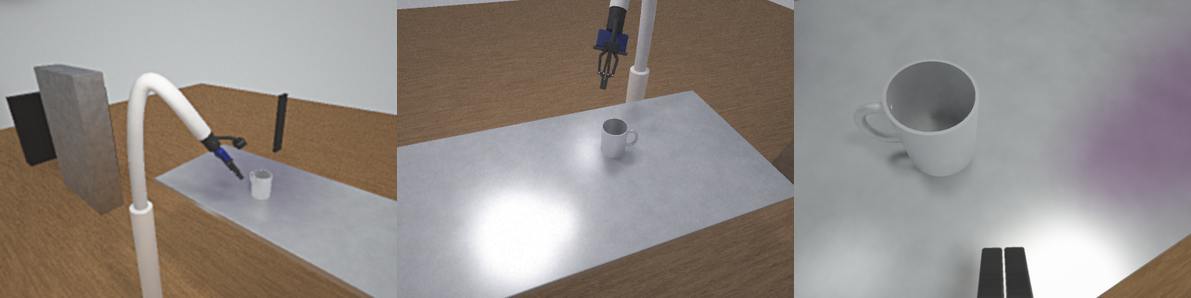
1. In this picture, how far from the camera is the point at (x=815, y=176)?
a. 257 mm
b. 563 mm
a. 257 mm
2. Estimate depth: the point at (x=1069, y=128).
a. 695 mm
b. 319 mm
b. 319 mm
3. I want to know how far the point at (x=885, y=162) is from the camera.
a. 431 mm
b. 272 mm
b. 272 mm
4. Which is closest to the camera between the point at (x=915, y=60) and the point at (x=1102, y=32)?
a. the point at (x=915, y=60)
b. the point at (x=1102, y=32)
a. the point at (x=915, y=60)
